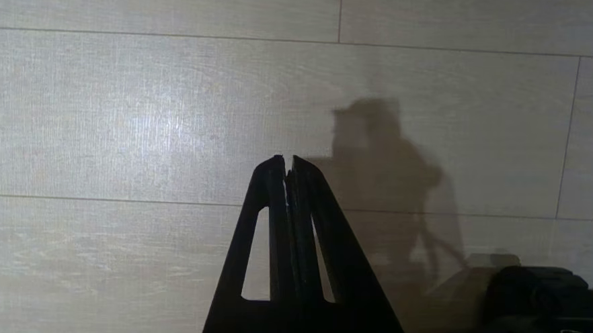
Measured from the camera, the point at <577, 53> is 55.7 centimetres away.
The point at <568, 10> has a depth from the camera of 55.0 centimetres.
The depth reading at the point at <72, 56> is 48.7 centimetres.
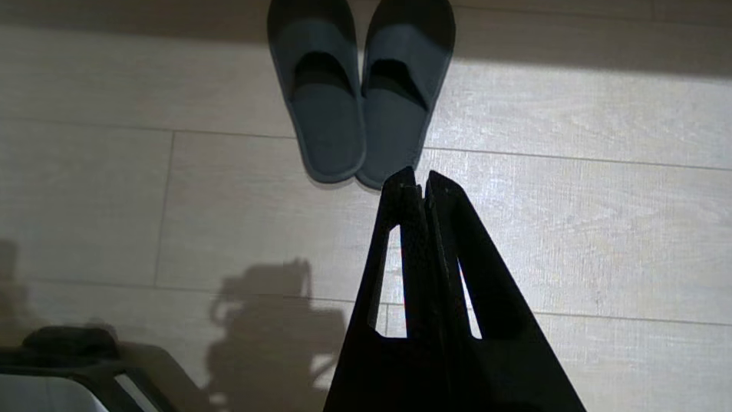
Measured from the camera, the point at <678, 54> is 63.1 centimetres away.
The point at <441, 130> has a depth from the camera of 62.6 centimetres.
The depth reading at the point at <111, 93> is 63.9 centimetres.
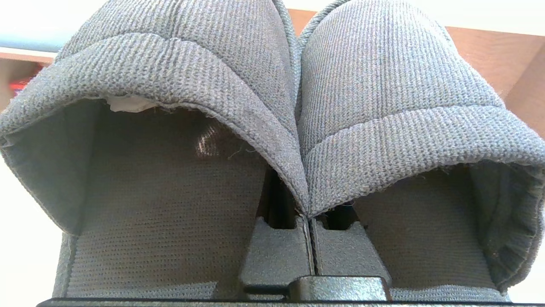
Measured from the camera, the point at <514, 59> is 117.0 centimetres away.
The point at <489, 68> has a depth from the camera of 120.3 centimetres.
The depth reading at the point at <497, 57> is 117.0 centimetres.
